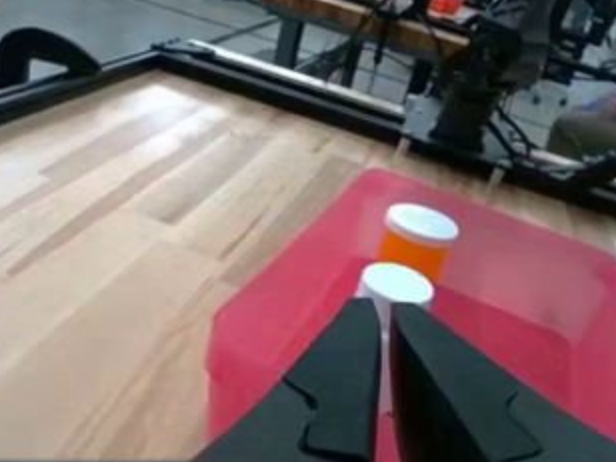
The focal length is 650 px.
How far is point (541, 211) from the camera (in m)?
0.666
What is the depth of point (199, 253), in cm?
43.4
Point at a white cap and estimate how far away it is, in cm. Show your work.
Location: (427, 227)
Endpoints: (386, 213), (457, 237)
Size in pixels = sqrt((457 - 386)^2 + (237 - 213)^2) = 75 px
Physical size: about 4.4 cm
Distance = focal length * physical size / size in pixels = 650 * 4.4 / 75 = 38.1 cm
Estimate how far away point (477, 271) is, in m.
0.460
